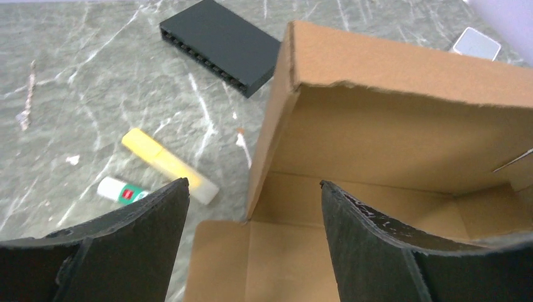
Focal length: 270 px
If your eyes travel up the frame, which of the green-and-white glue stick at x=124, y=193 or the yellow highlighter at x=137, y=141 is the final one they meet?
the yellow highlighter
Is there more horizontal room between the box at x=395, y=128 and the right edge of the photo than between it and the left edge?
no
